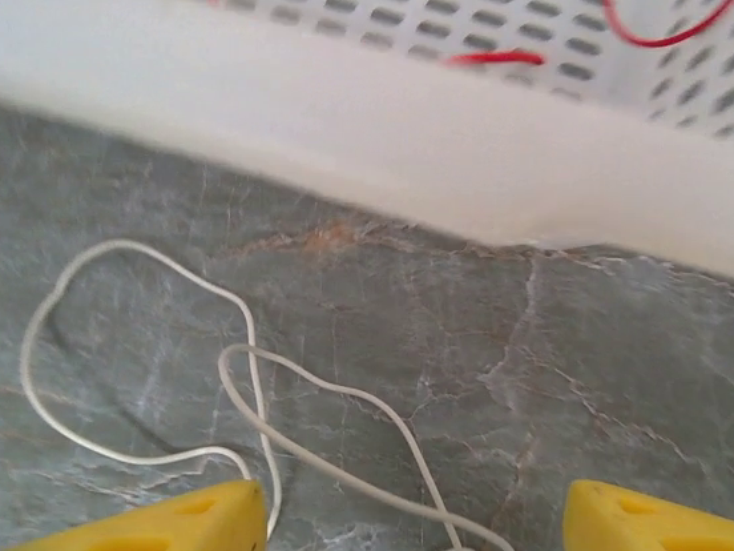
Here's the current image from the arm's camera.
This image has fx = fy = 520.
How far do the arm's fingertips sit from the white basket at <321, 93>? 2.8 inches
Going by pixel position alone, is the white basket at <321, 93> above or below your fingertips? above
